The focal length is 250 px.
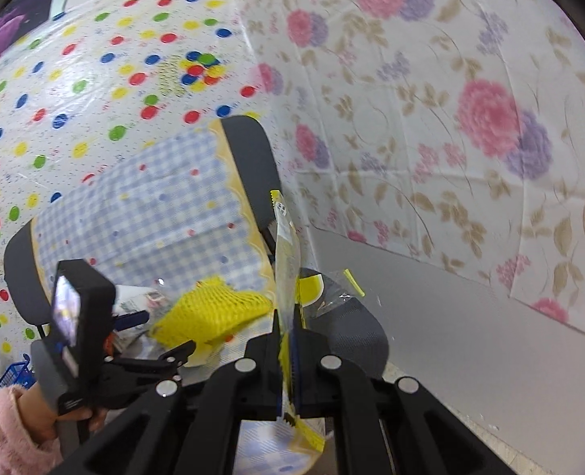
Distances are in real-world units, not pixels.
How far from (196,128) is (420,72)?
0.458 metres

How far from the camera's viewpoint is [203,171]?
47.4 cm

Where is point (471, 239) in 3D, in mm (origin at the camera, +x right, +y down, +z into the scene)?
(296, -3, 334)

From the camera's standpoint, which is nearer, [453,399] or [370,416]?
[370,416]

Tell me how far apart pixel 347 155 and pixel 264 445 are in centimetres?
55.4

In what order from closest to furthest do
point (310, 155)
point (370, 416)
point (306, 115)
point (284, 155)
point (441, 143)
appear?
1. point (370, 416)
2. point (441, 143)
3. point (306, 115)
4. point (310, 155)
5. point (284, 155)

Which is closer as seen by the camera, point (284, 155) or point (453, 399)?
point (453, 399)

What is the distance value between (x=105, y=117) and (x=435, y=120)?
2.550 feet

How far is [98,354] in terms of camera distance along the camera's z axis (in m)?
0.127

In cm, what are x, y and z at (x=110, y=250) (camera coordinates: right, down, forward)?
(-39.2, 2.1, 43.2)

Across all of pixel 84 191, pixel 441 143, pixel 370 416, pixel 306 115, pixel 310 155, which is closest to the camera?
pixel 370 416

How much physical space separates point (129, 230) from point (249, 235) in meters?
0.262

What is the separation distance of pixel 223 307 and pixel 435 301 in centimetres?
42.1

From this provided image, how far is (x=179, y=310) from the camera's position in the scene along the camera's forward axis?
31.5cm

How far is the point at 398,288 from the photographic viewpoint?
21.91 inches

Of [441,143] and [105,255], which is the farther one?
[105,255]

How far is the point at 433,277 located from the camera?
1.447 feet

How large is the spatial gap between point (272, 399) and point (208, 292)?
1.014ft

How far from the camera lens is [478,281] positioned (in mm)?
339

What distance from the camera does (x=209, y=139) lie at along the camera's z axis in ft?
1.569

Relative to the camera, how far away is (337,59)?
41.8 centimetres

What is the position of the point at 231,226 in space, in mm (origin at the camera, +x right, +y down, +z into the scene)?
(-123, -23, 491)

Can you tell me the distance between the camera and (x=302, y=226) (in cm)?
85.9
